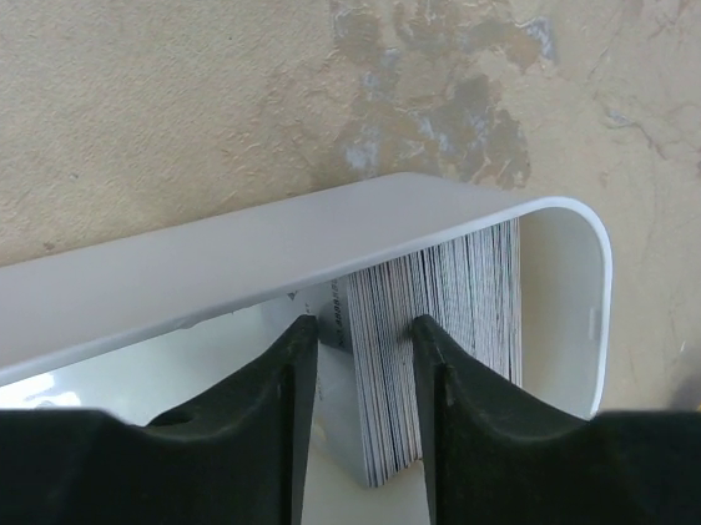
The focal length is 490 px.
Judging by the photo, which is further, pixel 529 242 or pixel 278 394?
pixel 529 242

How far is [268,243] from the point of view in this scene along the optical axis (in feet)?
0.419

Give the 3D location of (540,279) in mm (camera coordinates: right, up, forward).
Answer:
(64, -6, 161)

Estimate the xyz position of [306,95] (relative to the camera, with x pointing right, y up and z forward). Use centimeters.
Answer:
(-1.5, 5.8, 17.3)

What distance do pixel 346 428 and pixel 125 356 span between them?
79 millimetres

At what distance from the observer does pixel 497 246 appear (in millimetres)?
150

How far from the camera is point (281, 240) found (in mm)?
129

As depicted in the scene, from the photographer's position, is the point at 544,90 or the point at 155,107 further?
the point at 544,90

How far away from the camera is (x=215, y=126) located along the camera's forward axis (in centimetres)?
16.2

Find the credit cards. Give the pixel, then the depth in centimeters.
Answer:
(462, 291), 14.9 centimeters

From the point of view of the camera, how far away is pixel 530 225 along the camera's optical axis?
0.156 m

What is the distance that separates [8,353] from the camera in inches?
3.46

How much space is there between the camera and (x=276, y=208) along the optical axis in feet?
0.538

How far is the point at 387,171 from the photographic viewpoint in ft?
0.641

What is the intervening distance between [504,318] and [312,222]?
0.071 meters

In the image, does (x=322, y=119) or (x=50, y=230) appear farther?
(x=322, y=119)

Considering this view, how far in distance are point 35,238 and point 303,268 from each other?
0.308ft

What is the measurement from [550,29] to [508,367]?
5.93 inches
